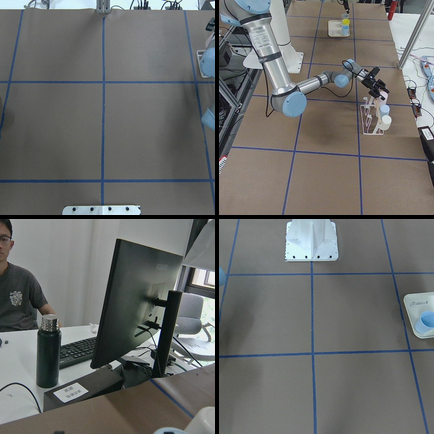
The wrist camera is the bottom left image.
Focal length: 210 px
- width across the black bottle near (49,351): 6.7 centimeters
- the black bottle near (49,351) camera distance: 60.6 centimeters
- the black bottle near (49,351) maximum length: 23.4 centimeters
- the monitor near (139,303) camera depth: 59.1 centimeters
